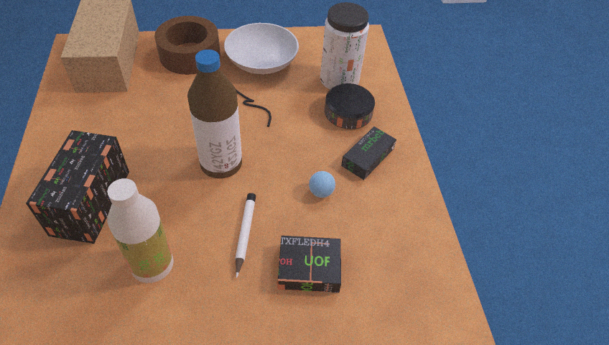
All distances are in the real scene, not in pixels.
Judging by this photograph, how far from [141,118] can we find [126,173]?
12.3cm

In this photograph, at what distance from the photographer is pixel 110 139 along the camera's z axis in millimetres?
689

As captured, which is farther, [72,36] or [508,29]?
[508,29]

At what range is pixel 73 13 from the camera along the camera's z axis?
2.557m

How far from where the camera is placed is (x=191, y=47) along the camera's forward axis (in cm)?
87.9

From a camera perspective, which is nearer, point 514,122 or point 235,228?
point 235,228

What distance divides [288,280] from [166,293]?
0.526 feet

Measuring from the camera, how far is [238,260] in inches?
25.89

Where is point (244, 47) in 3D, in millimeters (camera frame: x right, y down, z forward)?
(-116, -241, 947)

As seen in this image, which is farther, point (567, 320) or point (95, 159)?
point (567, 320)

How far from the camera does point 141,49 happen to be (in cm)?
94.2

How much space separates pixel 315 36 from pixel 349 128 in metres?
0.267

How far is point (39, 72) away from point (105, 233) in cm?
191.6

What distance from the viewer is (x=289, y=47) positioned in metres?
0.939

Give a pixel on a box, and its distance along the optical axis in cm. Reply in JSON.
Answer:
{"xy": [78, 187], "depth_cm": 63.5}

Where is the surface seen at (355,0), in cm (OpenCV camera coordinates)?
(29.0, -97.1, 276.1)

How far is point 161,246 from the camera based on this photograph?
606 millimetres

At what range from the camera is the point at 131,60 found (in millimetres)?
898
